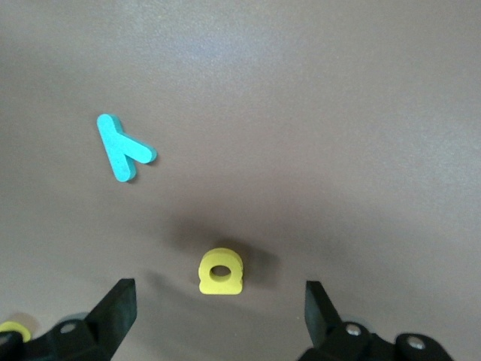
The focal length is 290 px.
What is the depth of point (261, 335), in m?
0.177
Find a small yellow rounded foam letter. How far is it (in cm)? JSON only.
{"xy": [214, 283], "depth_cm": 16.2}
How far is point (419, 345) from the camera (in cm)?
9.3
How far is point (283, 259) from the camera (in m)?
0.168
